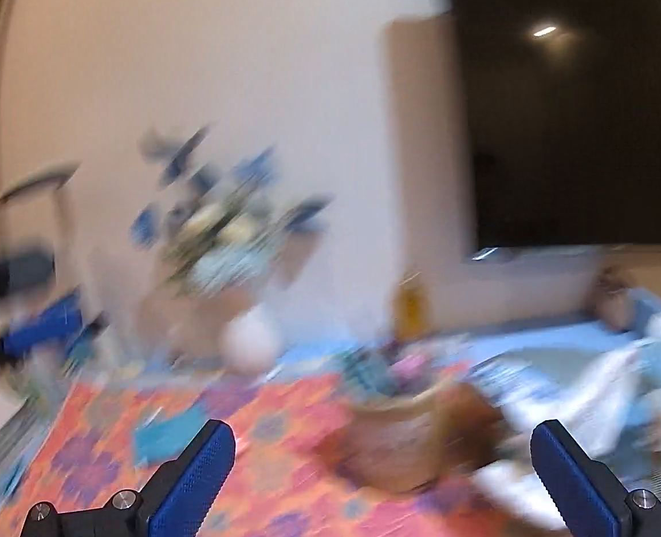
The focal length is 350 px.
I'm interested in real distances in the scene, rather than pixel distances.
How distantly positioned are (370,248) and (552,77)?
41.1 cm

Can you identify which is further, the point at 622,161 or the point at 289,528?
the point at 622,161

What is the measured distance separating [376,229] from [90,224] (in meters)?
0.58

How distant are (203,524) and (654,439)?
44.5 cm

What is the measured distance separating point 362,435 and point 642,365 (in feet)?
1.31

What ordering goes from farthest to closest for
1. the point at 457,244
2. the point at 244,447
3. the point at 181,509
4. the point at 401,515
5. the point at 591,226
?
the point at 457,244 → the point at 591,226 → the point at 244,447 → the point at 401,515 → the point at 181,509

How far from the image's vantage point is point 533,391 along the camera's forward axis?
272 mm

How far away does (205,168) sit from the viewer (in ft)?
1.84

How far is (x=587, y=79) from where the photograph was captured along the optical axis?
37.8 cm

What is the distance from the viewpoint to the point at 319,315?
0.63 metres

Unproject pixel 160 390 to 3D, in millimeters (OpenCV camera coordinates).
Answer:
(-309, 201, 549)

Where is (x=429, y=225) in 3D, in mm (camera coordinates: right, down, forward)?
(163, -74, 568)

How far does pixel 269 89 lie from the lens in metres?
0.52

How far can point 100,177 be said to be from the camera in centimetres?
57.9

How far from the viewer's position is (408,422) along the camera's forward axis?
25.9 centimetres

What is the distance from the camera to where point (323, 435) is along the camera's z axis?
393 millimetres

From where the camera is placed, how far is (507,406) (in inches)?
10.05

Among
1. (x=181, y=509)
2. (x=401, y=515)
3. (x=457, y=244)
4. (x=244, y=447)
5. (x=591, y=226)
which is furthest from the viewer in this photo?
(x=457, y=244)

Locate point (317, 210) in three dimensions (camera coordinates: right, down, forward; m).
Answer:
(-0.022, -0.093, 0.568)

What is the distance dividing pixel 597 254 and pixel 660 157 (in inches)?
9.58

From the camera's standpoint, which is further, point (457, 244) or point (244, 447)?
point (457, 244)

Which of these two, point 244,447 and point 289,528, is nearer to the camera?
point 289,528

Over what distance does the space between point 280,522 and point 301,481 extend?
0.188 feet
